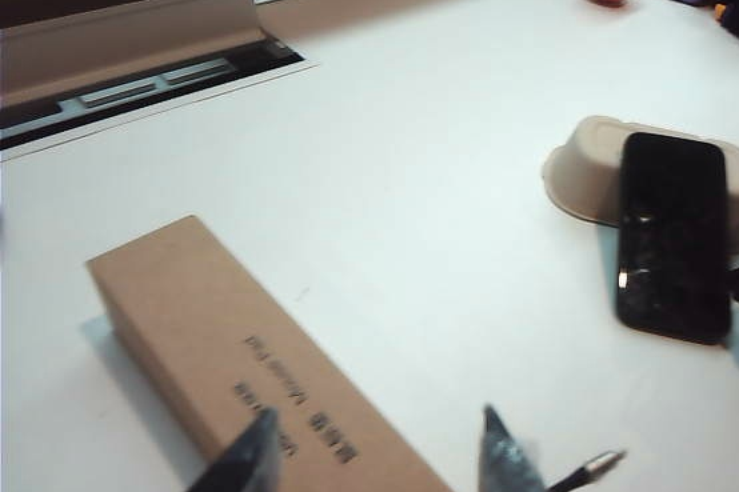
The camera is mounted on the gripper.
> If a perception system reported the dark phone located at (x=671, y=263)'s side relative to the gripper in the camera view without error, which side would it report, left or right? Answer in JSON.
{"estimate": "right"}
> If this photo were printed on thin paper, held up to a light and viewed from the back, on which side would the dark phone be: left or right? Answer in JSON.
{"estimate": "left"}
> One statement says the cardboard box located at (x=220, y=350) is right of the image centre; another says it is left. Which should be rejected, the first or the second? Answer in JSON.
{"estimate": "the first"}
